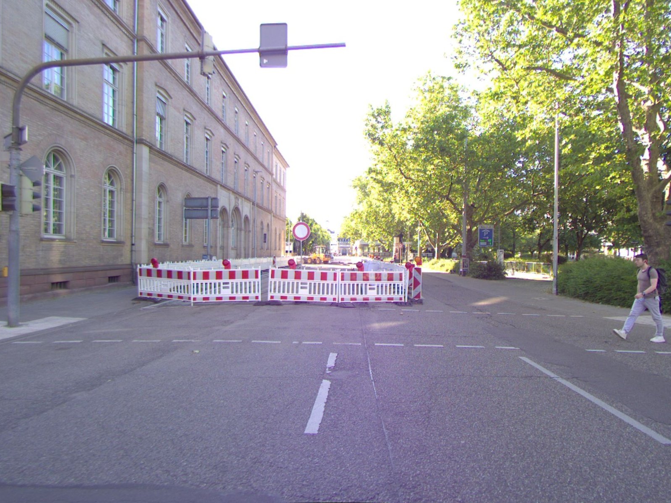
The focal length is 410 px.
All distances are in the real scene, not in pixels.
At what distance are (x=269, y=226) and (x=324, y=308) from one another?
37.1 meters

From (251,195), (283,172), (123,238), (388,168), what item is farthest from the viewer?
(283,172)

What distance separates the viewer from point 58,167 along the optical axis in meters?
13.6

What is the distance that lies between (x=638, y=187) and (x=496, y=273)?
634 inches

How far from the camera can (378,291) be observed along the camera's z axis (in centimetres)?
1612

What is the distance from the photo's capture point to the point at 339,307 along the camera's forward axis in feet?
37.4

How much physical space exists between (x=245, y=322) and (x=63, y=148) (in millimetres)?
9580

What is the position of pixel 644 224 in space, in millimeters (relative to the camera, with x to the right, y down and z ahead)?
(9731, -800, 12929)

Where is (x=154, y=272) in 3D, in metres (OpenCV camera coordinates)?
(-5.65, 0.63, 12.97)

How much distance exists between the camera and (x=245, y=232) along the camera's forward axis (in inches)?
1456

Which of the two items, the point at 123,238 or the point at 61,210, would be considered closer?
the point at 61,210

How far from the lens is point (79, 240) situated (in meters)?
14.2

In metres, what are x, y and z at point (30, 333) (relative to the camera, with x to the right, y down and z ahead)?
(-5.70, 1.47, 7.76)

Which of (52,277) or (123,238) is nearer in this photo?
(52,277)

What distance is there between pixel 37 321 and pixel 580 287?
16529 millimetres

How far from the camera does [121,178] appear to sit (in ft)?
55.0

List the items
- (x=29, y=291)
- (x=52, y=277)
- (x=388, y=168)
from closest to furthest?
(x=29, y=291)
(x=52, y=277)
(x=388, y=168)

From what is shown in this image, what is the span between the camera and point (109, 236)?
53.7ft

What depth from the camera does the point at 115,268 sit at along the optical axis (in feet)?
53.8

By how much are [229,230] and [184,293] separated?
2104 centimetres

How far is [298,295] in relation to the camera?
490 inches

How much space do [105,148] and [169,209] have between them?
5.30 metres
